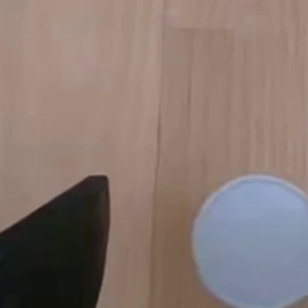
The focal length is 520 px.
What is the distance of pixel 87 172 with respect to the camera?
6.36 inches

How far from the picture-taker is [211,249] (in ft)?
0.32

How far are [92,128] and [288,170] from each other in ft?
0.20

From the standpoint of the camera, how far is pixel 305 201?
0.10 metres

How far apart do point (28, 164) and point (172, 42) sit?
2.34 inches

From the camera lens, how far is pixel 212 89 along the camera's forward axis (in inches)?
6.42

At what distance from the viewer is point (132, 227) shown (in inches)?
6.24

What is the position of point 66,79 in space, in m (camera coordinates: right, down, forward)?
(-0.028, -0.024, 0.167)

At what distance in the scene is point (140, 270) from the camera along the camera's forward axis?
0.16 m

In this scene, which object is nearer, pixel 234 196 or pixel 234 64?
pixel 234 196

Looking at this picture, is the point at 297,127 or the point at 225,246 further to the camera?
the point at 297,127

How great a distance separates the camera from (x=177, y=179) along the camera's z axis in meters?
0.16

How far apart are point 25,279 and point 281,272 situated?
50 mm

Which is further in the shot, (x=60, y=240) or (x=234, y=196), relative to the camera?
(x=234, y=196)

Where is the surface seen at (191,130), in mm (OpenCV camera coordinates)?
(12, -7, 162)

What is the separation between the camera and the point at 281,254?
0.10 metres

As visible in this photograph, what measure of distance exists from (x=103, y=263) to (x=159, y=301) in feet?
0.19
